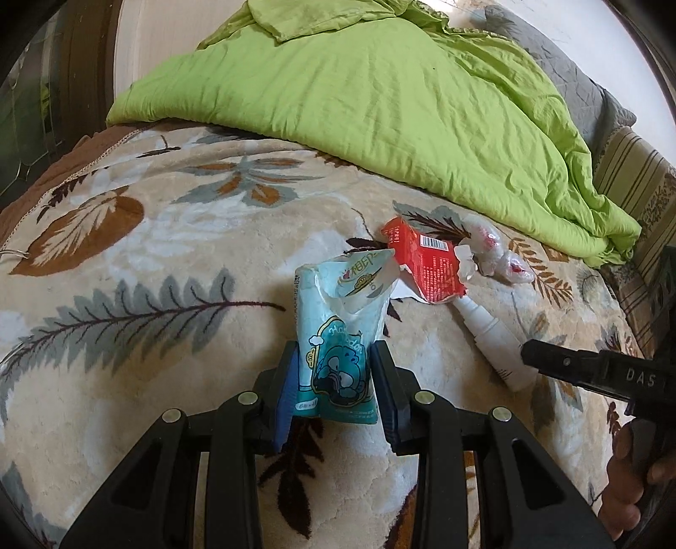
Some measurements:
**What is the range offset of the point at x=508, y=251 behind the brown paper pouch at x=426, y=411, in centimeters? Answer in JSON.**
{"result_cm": null}

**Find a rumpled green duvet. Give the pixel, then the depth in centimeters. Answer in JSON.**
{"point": [380, 92], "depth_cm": 31.3}

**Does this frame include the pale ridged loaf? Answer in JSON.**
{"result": false}

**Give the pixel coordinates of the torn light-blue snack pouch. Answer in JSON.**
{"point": [342, 333]}

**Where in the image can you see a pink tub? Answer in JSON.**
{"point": null}

